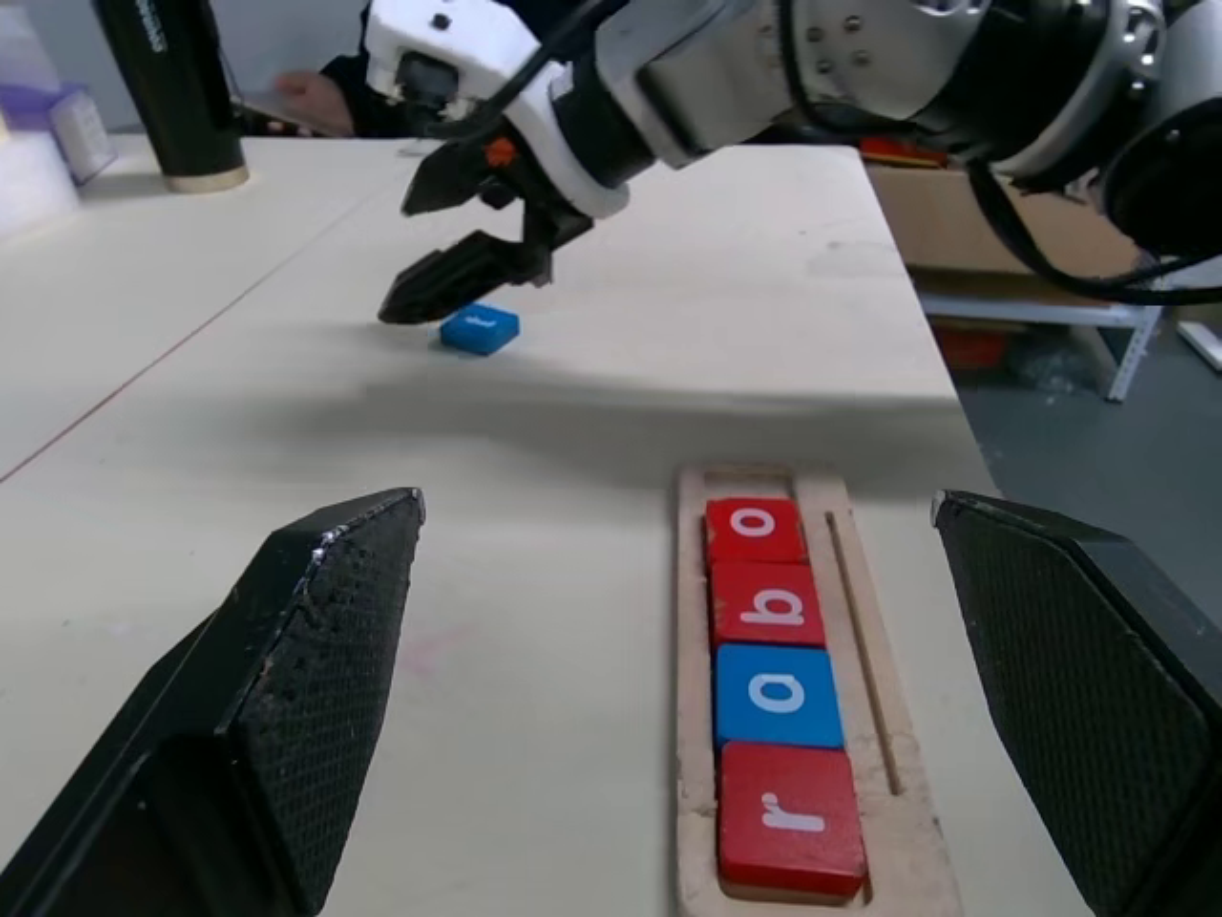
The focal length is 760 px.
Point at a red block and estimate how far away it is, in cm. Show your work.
Location: (787, 812)
Opposite edges: (718, 818), (859, 824)
Apparent span = √((859 - 718)² + (824 - 818)²) = 141 px
Actual span ≈ 3.2 cm
Depth = focal length · actual span / apparent span = 760 · 3.2 / 141 = 17.2 cm
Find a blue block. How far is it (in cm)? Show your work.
Location: (774, 688)
Opposite edges: (716, 696), (835, 696)
Apparent span = 835 - 716 = 119 px
Actual span ≈ 3.1 cm
Depth = focal length · actual span / apparent span = 760 · 3.1 / 119 = 19.8 cm
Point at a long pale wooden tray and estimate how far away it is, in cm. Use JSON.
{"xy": [909, 883], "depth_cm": 16.3}
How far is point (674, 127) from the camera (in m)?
0.275
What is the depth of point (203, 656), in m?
0.063
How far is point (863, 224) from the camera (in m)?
0.535
